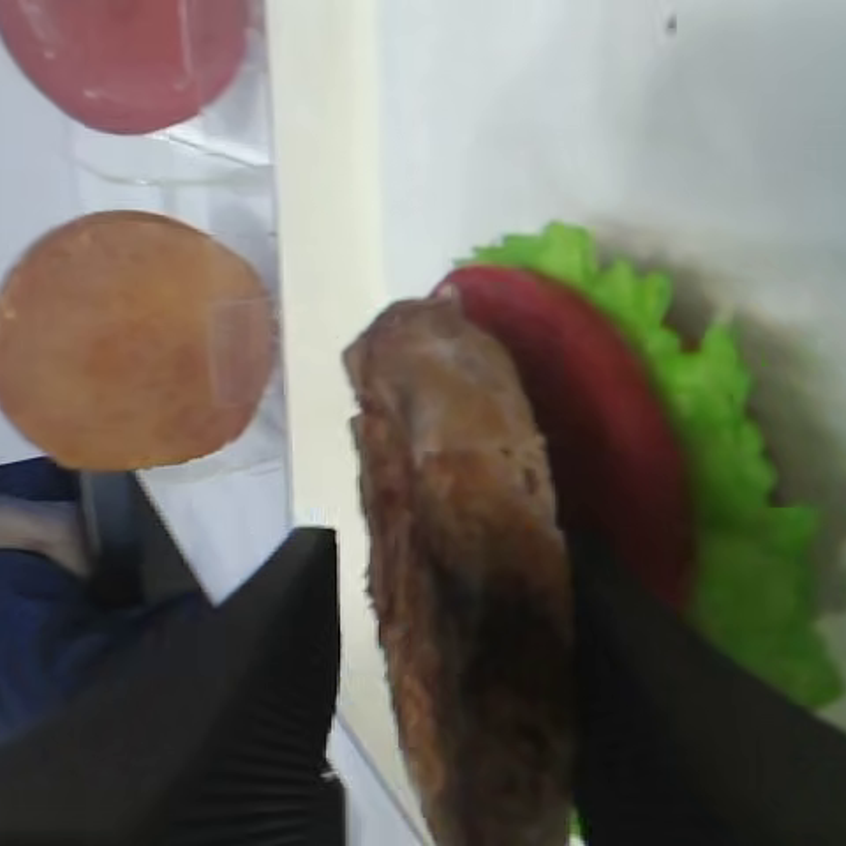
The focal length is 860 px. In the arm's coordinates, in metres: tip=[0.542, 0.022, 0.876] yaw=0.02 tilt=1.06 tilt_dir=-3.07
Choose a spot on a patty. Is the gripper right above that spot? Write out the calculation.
Patty: pixel (459, 580)
Going straight down, the gripper lands at: (586, 529)
Offset right in the picture ≈ 0.013 m, ignoring height (the point only appears left of the landing spot because of the viewpoint)
Offset up in the picture ≈ 0.010 m, ignoring height (the point only appears below the landing spot because of the viewpoint)
Picture right, in the arm's axes = (cos(yaw), sin(yaw)) = (cos(0.02), sin(0.02)) = (1.000, 0.020)
Picture up, in the arm's axes = (-sin(yaw), cos(yaw)) = (-0.020, 1.000)
Move = offset right × picture right + offset up × picture up = 0.013 × (1.000, 0.020) + 0.010 × (-0.020, 1.000) = (0.013, 0.010) m
Goal = tip + move = (0.542, 0.022) + (0.013, 0.010) = (0.555, 0.032) m
Distance to move = √(0.013² + 0.010²) = 0.016 m
Lined up (within 0.02 m)? 0.016 < 0.02, so yes
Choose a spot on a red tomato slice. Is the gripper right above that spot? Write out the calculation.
Red tomato slice: pixel (594, 422)
Going straight down, the gripper lands at: (586, 529)
Offset right in the picture ≈ -0.002 m
Offset up in the picture ≈ 0.018 m
Picture right, in the arm's axes = (cos(yaw), sin(yaw)) = (cos(0.02), sin(0.02)) = (1.000, 0.020)
Picture up, in the arm's axes = (-sin(yaw), cos(yaw)) = (-0.020, 1.000)
Move = offset right × picture right + offset up × picture up = -0.002 × (1.000, 0.020) + 0.018 × (-0.020, 1.000) = (-0.002, 0.018) m
Goal = tip + move = (0.542, 0.022) + (-0.002, 0.018) = (0.540, 0.040) m
Distance to move = √((-0.002)² + 0.018²) = 0.018 m
Lined up (within 0.02 m)? 0.018 < 0.02, so yes
